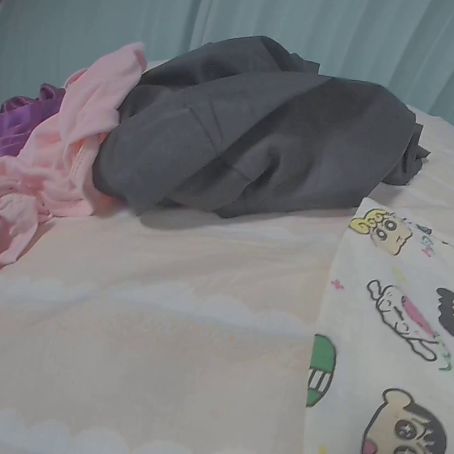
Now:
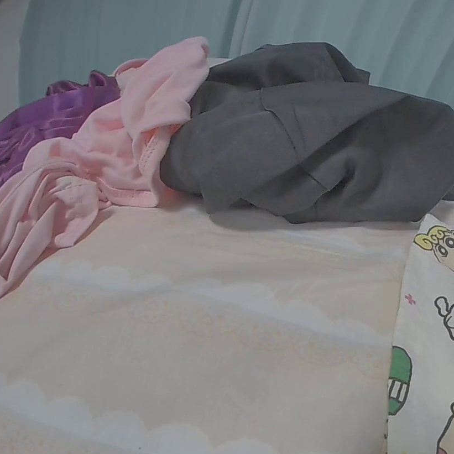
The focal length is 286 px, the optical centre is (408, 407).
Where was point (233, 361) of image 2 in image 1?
[151, 362]
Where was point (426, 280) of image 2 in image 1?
[358, 264]
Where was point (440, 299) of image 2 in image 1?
[373, 283]
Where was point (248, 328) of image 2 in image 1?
[167, 327]
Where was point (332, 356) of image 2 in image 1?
[250, 349]
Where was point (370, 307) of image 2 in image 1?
[295, 296]
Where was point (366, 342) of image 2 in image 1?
[288, 332]
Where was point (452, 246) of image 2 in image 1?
[391, 229]
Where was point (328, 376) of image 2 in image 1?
[246, 370]
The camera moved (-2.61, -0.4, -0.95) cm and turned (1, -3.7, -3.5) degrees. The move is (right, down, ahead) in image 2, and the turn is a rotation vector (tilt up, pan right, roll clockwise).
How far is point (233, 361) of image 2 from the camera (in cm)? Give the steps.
In image 1: (151, 362)
Lens distortion: too large to triangulate
Depth by eye: about 11.5 cm
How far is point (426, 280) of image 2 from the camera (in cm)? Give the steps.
In image 1: (358, 264)
Lens distortion: too large to triangulate
Depth by eye: about 17.8 cm
